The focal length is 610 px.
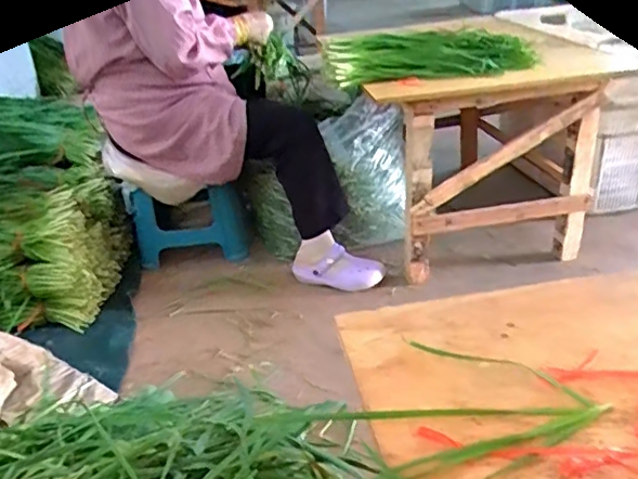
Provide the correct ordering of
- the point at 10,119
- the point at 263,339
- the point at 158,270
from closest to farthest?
the point at 10,119, the point at 263,339, the point at 158,270

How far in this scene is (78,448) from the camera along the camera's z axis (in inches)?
22.10

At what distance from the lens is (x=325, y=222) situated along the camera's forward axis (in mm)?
1502

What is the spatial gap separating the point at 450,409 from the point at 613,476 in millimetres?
107

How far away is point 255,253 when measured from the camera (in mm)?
1767

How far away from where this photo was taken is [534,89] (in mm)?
1336

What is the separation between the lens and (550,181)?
5.870 ft

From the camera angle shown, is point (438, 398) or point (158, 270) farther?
point (158, 270)

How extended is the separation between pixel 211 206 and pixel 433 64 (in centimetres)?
66.4

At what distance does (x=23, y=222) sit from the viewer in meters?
1.234

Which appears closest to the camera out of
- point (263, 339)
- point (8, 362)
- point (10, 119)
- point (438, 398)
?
point (438, 398)

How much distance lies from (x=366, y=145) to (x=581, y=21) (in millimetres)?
1093

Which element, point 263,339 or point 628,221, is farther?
point 628,221

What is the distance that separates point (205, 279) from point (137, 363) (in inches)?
16.43

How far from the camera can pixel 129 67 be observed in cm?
115.3

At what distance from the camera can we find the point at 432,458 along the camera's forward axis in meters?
0.390

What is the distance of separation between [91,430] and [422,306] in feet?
1.093

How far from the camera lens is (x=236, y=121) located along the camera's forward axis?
54.45 inches

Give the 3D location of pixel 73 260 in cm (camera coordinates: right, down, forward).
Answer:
(-53.0, 4.5, 131.7)

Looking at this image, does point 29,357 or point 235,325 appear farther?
point 235,325

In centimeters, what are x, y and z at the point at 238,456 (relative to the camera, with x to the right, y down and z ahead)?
(-6.8, 18.5, 52.3)

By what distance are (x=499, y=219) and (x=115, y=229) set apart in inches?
36.74

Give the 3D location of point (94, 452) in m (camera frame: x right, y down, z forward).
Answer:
(-0.203, 0.193, 0.554)
